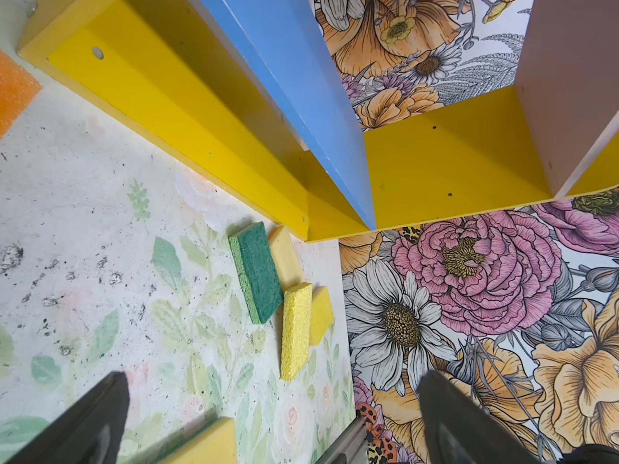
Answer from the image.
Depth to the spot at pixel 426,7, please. 59.0 centimeters
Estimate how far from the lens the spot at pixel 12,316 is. 16.0 centimeters
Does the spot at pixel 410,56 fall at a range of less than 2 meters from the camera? yes
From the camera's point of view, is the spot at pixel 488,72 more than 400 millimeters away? yes
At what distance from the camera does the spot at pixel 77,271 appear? 19.7 centimeters
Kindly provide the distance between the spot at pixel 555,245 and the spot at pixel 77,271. 92.3 centimeters
